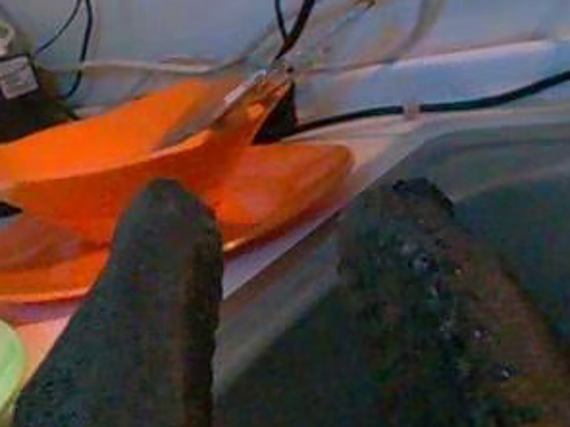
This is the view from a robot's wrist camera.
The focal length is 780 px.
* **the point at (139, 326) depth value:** 2.7 in.
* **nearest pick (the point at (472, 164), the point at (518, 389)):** The point at (518, 389).
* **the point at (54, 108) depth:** 28.1 in.
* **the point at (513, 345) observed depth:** 2.7 in.
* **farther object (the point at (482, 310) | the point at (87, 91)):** The point at (87, 91).
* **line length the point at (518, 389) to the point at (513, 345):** 0.2 in.
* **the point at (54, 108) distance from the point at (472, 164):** 17.5 in.
